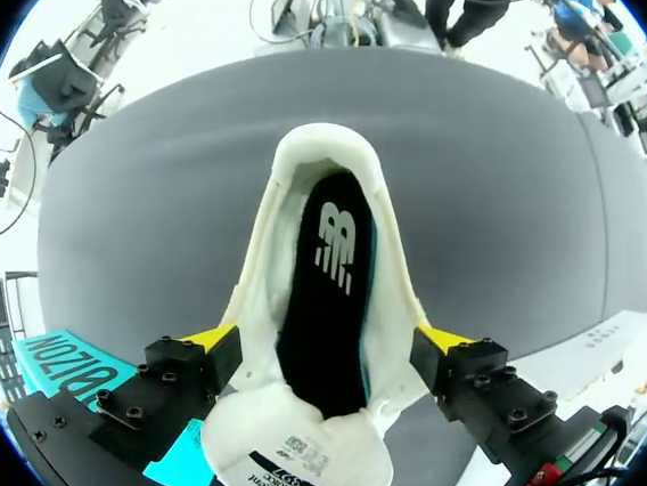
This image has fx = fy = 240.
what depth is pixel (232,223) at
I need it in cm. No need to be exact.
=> 21 cm.
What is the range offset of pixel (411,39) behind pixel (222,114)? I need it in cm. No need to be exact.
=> 43 cm.
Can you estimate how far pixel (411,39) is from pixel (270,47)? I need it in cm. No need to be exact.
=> 56 cm.
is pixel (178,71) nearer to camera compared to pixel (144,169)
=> No.
